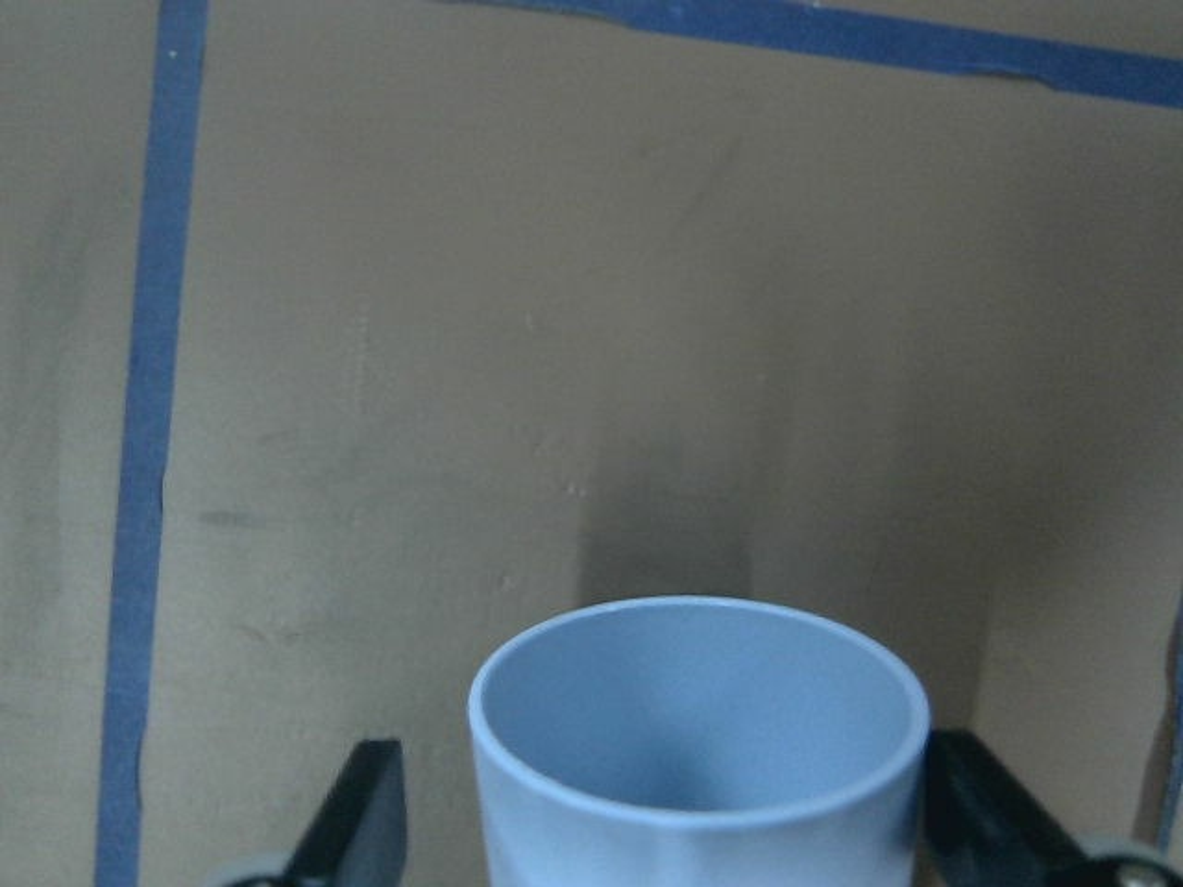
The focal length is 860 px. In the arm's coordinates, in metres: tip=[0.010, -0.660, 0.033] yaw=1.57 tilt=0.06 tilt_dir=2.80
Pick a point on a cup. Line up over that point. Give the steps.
Cup: at (699, 740)
Where the gripper would land: (659, 755)
Gap right in the picture ≈ 0.010 m
Gap up in the picture ≈ -0.005 m
Picture right, in the arm's axes = (cos(yaw), sin(yaw)) = (cos(1.57), sin(1.57)) = (0.001, 1.000)
Picture up, in the arm's axes = (-sin(yaw), cos(yaw)) = (-1.000, 0.001)
Move = gap right · picture right + gap up · picture up = 0.010 · (0.001, 1.000) + (-0.005) · (-1.000, 0.001) = (0.005, 0.010) m
New position = tip + move = (0.010, -0.660) + (0.005, 0.010) = (0.015, -0.650) m
Length of the move = √(0.005² + 0.010²) = 0.011 m
Lined up already (within 0.02 m)? 0.011 < 0.02, so yes
